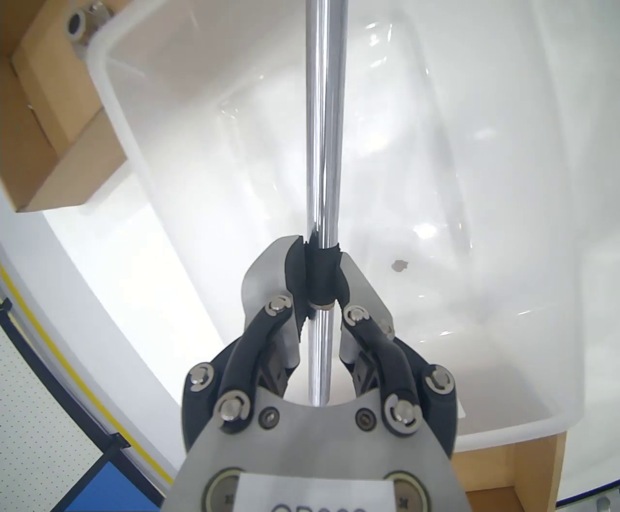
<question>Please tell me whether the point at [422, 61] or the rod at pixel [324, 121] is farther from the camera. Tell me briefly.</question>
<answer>Probably the point at [422, 61].</answer>
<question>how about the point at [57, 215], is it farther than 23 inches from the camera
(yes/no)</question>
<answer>No.</answer>
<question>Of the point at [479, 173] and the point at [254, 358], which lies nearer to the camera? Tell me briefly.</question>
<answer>Pretty sure it's the point at [254, 358].</answer>
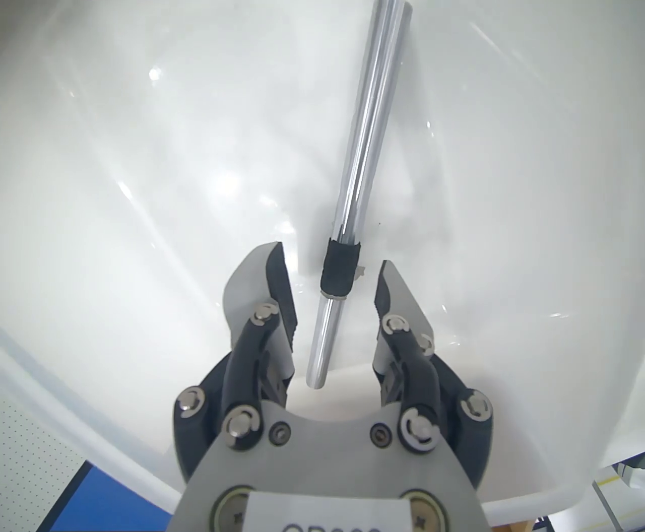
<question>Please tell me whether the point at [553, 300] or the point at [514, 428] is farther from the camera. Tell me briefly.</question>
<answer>Probably the point at [514, 428].</answer>
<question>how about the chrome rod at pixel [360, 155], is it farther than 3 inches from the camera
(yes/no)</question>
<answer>Yes.</answer>
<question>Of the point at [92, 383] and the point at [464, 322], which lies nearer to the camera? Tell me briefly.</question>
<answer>Pretty sure it's the point at [464, 322].</answer>
